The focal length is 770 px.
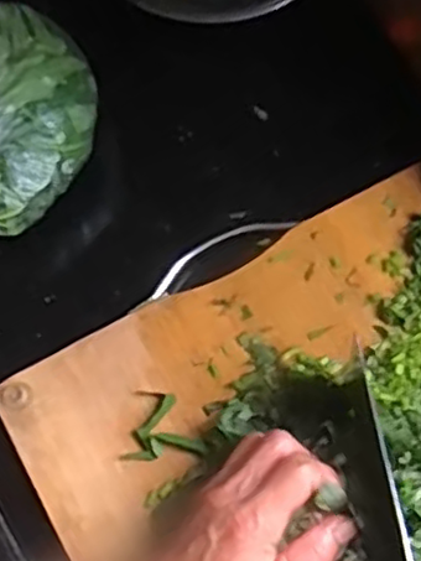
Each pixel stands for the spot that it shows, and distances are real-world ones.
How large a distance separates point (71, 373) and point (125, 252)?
102 millimetres

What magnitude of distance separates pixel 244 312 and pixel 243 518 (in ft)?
0.519

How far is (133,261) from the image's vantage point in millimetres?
531

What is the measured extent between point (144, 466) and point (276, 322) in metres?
0.119

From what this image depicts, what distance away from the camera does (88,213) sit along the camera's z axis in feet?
1.851

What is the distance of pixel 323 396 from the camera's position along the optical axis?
442mm

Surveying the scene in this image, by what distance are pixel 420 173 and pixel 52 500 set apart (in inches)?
12.21

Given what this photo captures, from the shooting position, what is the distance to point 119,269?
1.749 feet

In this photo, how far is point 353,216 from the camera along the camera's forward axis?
50.2 cm

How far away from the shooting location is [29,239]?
0.563 m

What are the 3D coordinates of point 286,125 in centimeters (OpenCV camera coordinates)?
(5.3, -10.3, 54.3)

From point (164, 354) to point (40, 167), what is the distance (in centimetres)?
13.3

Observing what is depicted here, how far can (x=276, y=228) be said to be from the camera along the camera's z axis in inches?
20.11

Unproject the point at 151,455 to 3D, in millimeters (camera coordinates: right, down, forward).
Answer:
(-35, 102, 449)

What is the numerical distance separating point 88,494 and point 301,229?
210mm

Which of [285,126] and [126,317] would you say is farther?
[285,126]

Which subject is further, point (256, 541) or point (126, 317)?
point (126, 317)

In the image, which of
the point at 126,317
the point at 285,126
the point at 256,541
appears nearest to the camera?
the point at 256,541

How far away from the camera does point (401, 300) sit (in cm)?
47.2

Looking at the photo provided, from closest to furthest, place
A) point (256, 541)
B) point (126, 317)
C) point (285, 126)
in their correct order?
point (256, 541), point (126, 317), point (285, 126)

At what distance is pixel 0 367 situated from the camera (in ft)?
1.650

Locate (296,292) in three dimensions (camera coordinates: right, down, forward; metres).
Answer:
(0.054, 0.008, 0.485)
